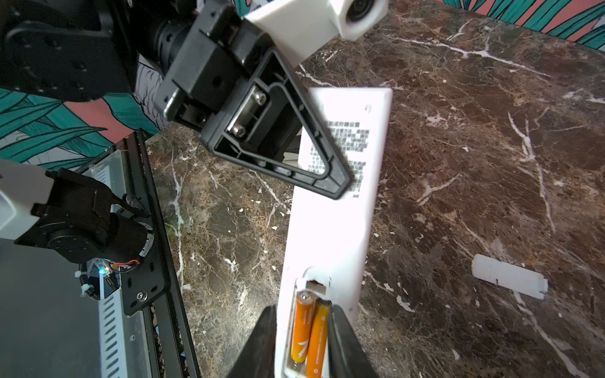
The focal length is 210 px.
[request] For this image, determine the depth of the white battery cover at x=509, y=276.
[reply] ~23 cm
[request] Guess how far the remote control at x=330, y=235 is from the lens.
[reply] ~12 cm
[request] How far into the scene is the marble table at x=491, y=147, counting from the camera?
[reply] ~29 cm
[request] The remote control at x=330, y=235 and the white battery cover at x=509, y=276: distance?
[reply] ~24 cm
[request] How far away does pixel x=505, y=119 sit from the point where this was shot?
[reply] ~31 cm
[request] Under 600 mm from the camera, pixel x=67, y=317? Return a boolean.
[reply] true
